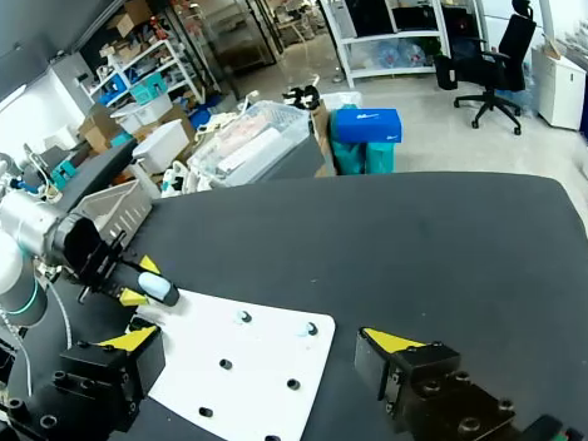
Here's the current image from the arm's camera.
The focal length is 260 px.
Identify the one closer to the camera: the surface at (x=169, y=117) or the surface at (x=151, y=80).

the surface at (x=151, y=80)

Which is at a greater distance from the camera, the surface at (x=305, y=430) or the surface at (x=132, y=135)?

the surface at (x=132, y=135)

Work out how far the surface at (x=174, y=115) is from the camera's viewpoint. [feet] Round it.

9 ft

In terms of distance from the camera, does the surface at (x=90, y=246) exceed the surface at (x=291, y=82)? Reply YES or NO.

NO

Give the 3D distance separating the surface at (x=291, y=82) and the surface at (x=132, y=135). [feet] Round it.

8 ft

